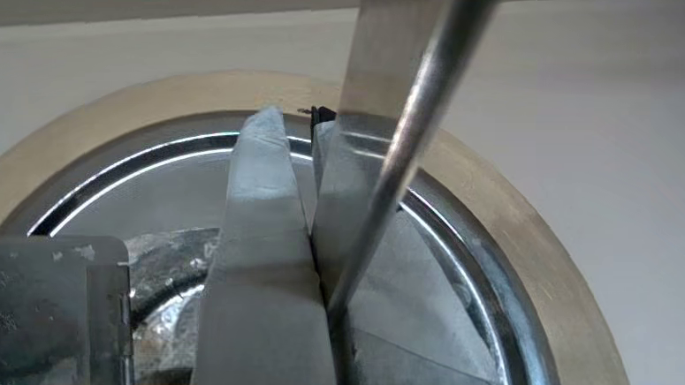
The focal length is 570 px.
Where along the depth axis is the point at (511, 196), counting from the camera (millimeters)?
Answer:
Its depth is about 275 mm.
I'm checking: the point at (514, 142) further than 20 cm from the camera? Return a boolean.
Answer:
True
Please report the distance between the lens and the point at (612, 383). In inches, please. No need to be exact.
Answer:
10 in.
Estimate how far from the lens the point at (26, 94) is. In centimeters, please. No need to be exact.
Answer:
Somewhere near 25 cm.
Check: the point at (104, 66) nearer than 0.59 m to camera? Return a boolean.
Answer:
True
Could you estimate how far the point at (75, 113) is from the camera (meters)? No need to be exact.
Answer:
It's roughly 0.24 m from the lens.
